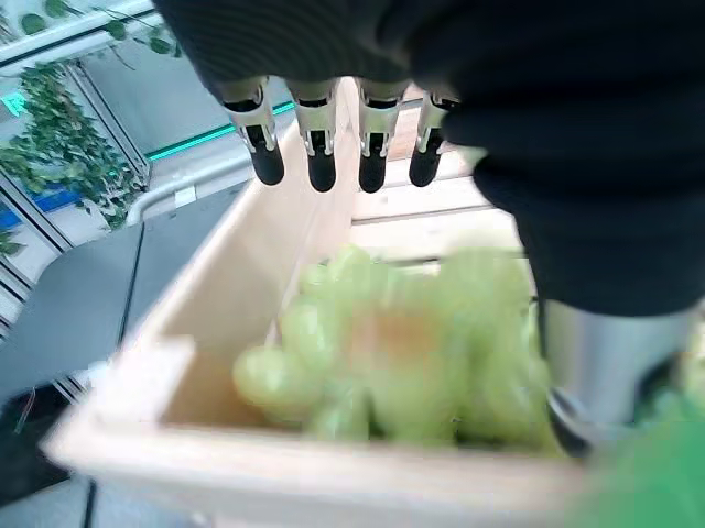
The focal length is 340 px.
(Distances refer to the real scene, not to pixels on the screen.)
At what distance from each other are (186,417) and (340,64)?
11.8 centimetres

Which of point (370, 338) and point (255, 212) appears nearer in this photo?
point (370, 338)

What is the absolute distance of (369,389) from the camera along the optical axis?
126 mm

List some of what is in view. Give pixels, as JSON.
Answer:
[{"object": "green grapes", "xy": [408, 363]}]

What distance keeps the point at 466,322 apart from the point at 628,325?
8.2cm

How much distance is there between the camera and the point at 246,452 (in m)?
0.095

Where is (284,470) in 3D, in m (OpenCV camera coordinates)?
(-0.020, 0.049, 0.090)

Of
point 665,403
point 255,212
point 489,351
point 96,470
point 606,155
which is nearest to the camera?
point 606,155

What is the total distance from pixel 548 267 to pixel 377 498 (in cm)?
6.7

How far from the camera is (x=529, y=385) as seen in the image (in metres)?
0.125

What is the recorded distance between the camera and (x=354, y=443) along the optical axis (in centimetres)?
11.7

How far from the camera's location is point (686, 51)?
3.8cm

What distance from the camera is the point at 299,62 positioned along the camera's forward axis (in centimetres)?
7.5

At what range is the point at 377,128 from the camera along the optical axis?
0.146 meters

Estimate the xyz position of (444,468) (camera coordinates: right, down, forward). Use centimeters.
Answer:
(2.0, 4.5, 8.4)

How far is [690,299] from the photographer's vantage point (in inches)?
2.23

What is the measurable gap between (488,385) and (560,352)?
0.063 metres
